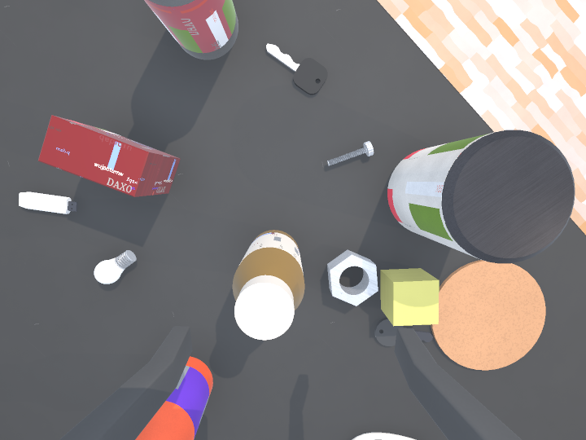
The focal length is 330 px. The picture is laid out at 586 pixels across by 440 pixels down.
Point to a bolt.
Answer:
(365, 150)

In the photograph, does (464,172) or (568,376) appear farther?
(568,376)

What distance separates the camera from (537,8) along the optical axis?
2.816 ft

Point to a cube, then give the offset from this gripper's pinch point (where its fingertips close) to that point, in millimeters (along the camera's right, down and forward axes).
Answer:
[409, 297], offset (92, 3, 101)

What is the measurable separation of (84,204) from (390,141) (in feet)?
0.878

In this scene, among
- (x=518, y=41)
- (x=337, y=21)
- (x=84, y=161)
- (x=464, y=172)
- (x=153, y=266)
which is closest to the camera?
(x=464, y=172)

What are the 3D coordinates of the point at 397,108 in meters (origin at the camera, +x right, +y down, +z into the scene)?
(0.088, -0.094, 0.280)

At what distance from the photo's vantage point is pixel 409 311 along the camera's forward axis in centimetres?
26.4

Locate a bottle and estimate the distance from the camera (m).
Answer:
(268, 286), 0.165 m

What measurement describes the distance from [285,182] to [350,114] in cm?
7.9

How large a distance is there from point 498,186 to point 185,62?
9.70 inches

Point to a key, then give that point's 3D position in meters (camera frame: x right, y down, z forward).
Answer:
(390,333), at (0.088, 0.102, 0.300)

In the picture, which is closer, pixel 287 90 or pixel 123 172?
pixel 123 172

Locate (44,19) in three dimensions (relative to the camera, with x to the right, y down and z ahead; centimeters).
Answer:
(-20.0, -16.1, 26.7)

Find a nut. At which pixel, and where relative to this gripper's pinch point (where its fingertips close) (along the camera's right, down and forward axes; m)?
(359, 289), offset (0.057, 0.002, 0.125)

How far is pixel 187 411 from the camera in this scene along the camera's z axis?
245mm

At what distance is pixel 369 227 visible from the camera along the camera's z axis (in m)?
0.292

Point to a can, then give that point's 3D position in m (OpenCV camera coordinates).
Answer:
(486, 195), at (0.104, -0.013, 0.179)

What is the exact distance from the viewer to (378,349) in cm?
30.5

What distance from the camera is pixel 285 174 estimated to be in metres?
0.285

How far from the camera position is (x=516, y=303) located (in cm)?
29.8

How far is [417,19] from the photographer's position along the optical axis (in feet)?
2.809

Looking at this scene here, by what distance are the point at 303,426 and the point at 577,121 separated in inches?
41.65
